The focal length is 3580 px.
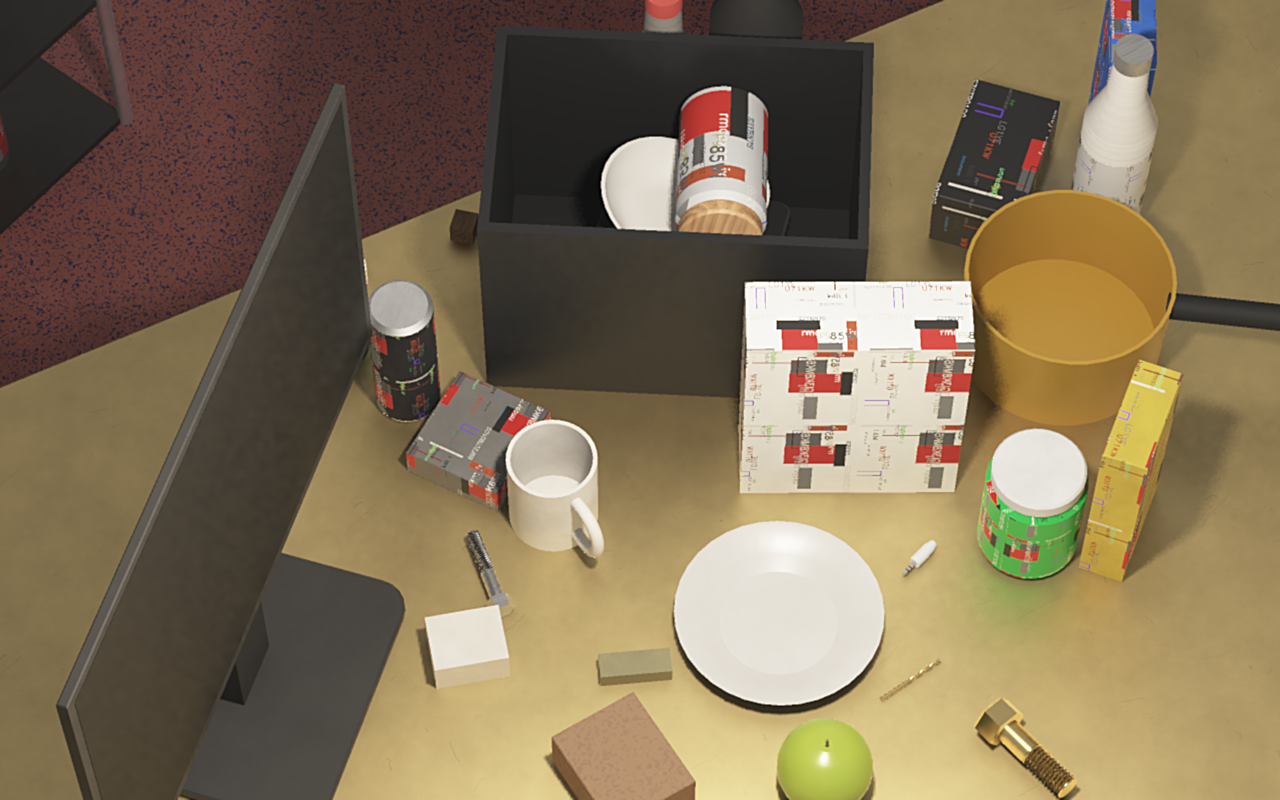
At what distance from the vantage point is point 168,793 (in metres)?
2.565

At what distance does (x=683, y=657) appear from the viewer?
9.155ft

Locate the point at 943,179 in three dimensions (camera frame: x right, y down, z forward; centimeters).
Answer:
(25.1, -18.3, 296.0)

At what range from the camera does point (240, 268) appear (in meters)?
4.058

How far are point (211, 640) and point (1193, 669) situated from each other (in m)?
0.770

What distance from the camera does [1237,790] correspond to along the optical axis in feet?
8.954

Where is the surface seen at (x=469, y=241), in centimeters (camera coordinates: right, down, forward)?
(-14.3, -13.3, 299.8)

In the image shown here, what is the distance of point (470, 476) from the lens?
112.00 inches

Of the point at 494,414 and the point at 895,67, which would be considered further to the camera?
the point at 895,67

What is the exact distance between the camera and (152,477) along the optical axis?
2878 millimetres

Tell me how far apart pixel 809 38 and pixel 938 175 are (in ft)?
4.007

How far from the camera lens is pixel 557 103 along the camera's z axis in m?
2.915

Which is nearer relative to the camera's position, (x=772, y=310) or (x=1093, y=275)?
(x=772, y=310)

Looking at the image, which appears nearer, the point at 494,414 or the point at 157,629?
the point at 157,629

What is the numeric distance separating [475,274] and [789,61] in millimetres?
333

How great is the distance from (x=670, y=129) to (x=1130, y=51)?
0.384 metres

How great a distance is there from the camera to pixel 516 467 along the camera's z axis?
9.288 feet
